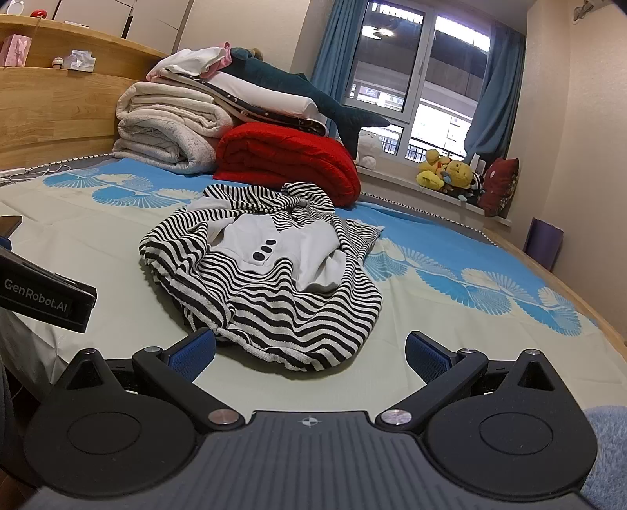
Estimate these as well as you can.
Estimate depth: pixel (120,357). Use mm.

Somewhere near 237 millimeters.

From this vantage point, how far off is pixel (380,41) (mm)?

Looks like 2048 millimeters.

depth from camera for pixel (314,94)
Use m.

1.205 meters from the camera.

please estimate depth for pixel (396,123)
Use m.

Roughly 2.323 meters.

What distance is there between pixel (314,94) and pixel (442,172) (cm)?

Looks like 92.5 centimeters.

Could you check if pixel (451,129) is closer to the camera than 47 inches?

Nope

